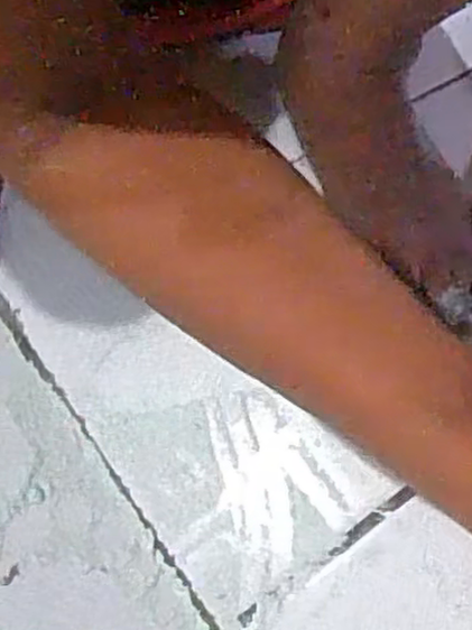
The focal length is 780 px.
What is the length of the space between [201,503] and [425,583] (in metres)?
0.116

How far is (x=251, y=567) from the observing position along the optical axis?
369 millimetres

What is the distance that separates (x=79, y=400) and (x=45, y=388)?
0.082 feet

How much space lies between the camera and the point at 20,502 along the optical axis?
40.7 cm

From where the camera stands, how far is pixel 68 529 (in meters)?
0.400

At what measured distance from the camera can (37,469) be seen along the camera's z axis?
41.8 cm

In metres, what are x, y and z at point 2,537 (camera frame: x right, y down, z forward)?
(-0.123, 0.117, 0.395)

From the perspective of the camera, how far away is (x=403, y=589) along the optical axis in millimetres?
351

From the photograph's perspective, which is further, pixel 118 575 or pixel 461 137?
pixel 461 137

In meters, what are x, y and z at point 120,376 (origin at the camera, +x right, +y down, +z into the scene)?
(-0.065, 0.034, 0.432)

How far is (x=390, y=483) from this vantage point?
367 millimetres

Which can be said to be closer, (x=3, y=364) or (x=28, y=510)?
(x=28, y=510)

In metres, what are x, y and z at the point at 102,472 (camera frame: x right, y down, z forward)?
(-0.073, 0.086, 0.415)

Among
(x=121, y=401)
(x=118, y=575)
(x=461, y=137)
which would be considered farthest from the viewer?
(x=461, y=137)

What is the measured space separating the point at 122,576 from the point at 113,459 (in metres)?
0.064

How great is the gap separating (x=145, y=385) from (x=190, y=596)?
117 millimetres

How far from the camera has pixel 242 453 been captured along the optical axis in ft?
1.288

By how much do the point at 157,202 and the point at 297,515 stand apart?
0.165 meters

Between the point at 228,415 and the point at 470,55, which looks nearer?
the point at 228,415

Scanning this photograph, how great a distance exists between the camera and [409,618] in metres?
0.345

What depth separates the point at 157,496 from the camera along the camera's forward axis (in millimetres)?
399

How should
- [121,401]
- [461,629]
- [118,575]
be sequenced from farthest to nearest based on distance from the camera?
[121,401] > [118,575] > [461,629]

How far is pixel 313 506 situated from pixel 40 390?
0.176m
